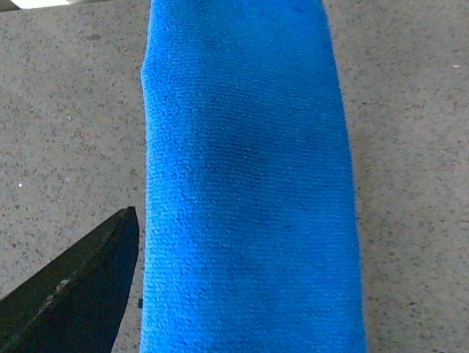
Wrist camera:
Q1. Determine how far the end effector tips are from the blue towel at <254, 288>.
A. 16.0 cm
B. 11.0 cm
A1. B.

